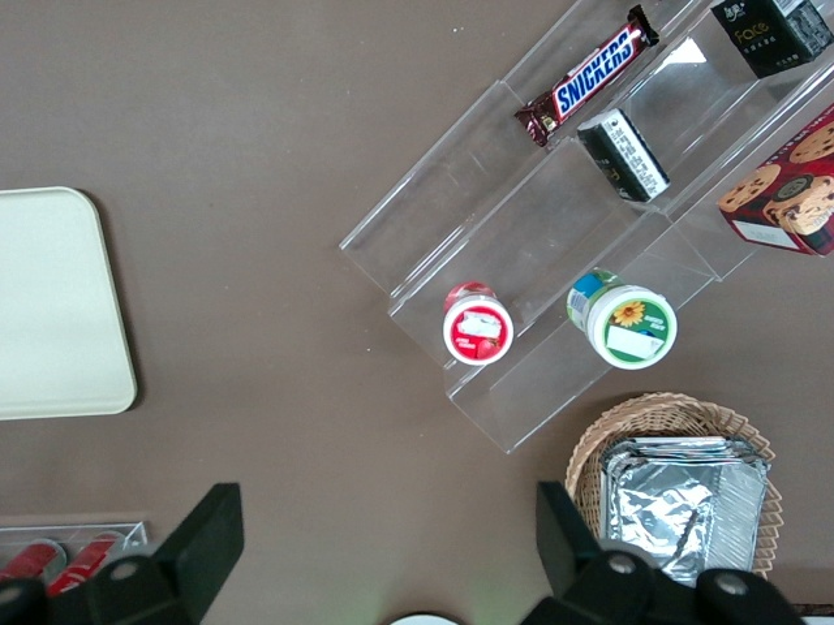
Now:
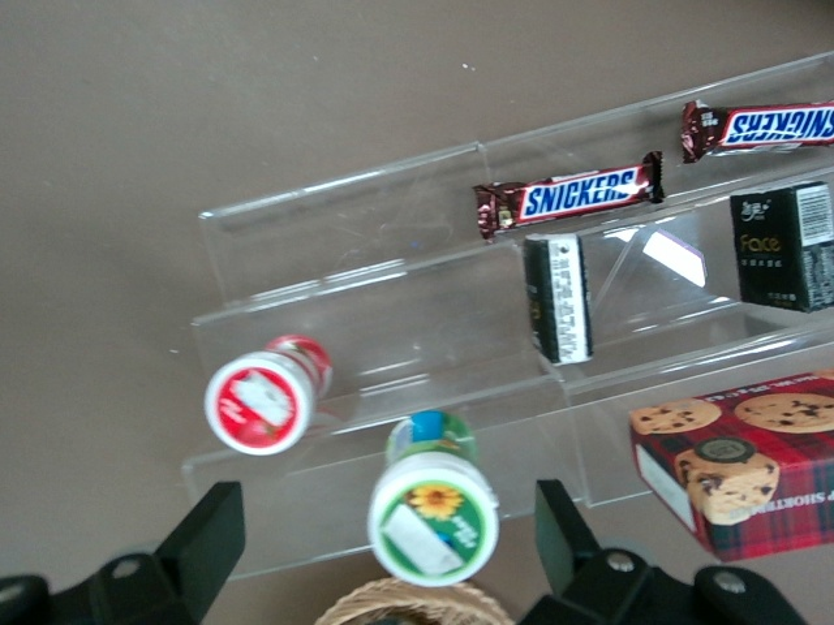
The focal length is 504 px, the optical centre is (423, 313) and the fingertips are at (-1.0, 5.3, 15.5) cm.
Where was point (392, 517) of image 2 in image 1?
[609, 336]
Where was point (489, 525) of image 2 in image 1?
[667, 310]
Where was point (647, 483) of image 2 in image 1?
[752, 241]
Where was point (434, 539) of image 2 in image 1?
[640, 335]
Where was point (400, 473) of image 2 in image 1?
[599, 310]
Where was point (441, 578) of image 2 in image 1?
[655, 356]
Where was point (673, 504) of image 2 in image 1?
[775, 242]
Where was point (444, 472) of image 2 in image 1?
[625, 295]
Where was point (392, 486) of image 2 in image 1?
[600, 319]
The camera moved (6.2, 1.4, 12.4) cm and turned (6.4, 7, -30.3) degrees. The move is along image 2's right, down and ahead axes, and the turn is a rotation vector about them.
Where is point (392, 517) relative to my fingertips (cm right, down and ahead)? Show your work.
In image 1: (609, 336)
Lens distortion: small
With the camera's turn undone = (609, 336) rotated by (-6.4, -7, 30.3) degrees = (497, 463)
Parallax in x = 497 - 392 = 105 px
Pixels from centre = 497 - 423 = 74 px
Depth = (focal length * move right - pixels from centre * move ahead) / parallax = (504 * 6.2 - 74 * 12.4) / 105 = (3124.8 - 917.6) / 105 = 2207.2 / 105 = 21.0 cm
Right of the camera = (x - centre x) * depth / focal length = (392 - 423) * 21.0 / 504 = -1.3 cm
Down from the camera = (y - centre y) * depth / focal length = (517 - 313) * 21.0 / 504 = 8.5 cm
From the fingertips = (right, down, depth) - fingertips = (-1.3, 8.5, 21.0) - (-1.0, 5.3, 15.5) = (-0.3, 3.2, 5.5) cm
Between the fingers? no
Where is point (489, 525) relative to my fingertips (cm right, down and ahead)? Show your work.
In image 1: (667, 310)
Lens distortion: small
With the camera's turn undone = (667, 310) rotated by (-6.4, -7, 30.3) degrees = (557, 468)
Parallax in x = 557 - 489 = 68 px
Pixels from centre = 557 - 423 = 134 px
Depth = (focal length * move right - pixels from centre * move ahead) / parallax = (504 * 6.2 - 134 * 12.4) / 68 = (3124.8 - 1661.6) / 68 = 1463.2 / 68 = 21.5 cm
Right of the camera = (x - centre x) * depth / focal length = (489 - 423) * 21.5 / 504 = 2.8 cm
Down from the camera = (y - centre y) * depth / focal length = (525 - 313) * 21.5 / 504 = 9.0 cm
From the fingertips = (right, down, depth) - fingertips = (2.8, 9.0, 21.5) - (-1.0, 5.3, 15.5) = (3.8, 3.7, 6.0) cm
Between the fingers? no
